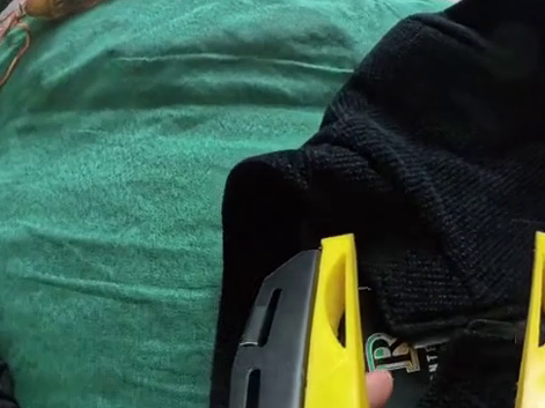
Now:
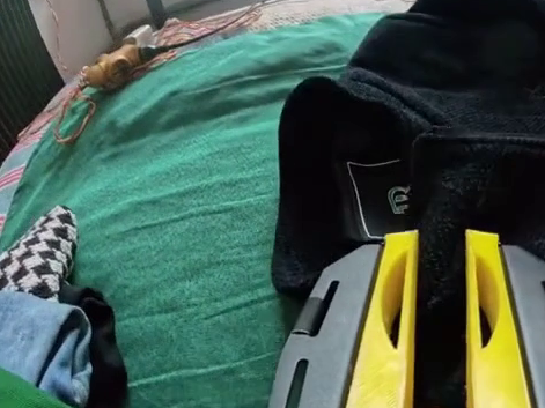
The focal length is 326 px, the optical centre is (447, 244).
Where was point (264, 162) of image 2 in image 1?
[199, 227]
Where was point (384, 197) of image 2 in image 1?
hidden
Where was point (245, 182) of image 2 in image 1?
[169, 257]
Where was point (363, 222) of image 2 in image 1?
hidden
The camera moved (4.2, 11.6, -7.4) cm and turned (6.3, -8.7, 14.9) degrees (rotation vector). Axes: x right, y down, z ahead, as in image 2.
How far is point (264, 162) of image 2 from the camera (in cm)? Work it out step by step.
Match in image 1: (199, 227)
Lens distortion: too large to triangulate
Estimated depth ≈ 25.7 cm
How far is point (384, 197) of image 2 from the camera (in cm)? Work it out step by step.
Match in image 1: hidden, so can't triangulate
Estimated depth ≈ 23.2 cm
